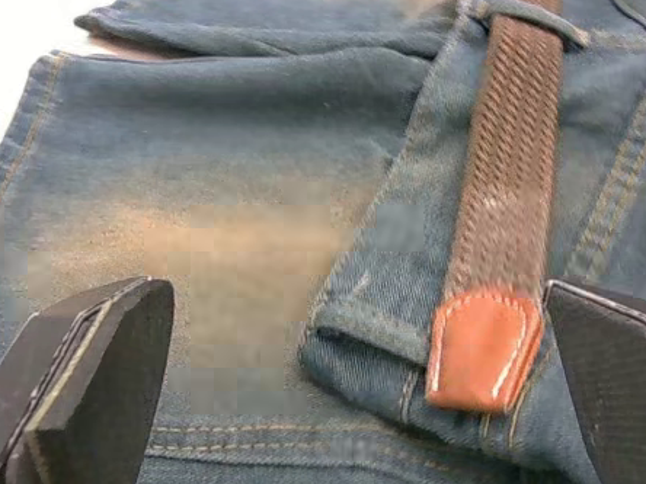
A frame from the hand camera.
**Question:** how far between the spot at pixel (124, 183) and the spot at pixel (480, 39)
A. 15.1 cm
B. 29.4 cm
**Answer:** A

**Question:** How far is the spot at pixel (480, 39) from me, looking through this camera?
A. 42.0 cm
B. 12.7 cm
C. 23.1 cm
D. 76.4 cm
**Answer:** C

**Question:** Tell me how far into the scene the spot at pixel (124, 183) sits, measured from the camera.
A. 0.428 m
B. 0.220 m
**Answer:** B

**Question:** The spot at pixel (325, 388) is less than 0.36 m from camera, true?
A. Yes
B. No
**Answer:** A

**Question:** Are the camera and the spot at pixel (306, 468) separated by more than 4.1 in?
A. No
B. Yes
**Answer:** B

